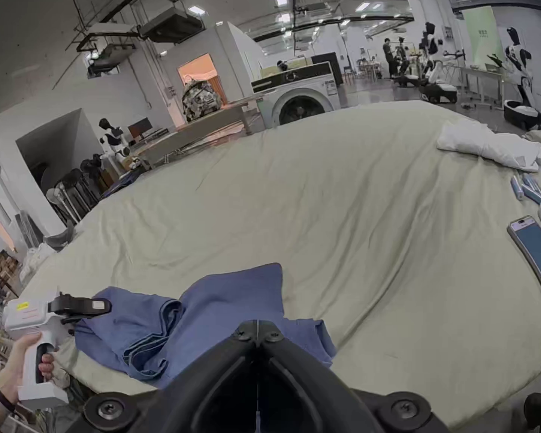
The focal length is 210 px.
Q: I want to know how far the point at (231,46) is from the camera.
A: about 4488 millimeters
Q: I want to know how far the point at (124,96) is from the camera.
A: about 4277 millimeters
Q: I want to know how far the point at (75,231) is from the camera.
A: about 776 millimeters
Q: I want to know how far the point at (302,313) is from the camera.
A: about 231 millimeters
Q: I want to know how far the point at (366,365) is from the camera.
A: about 160 millimeters
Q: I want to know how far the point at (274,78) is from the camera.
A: about 1278 millimeters
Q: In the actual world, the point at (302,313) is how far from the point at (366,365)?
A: about 96 millimeters
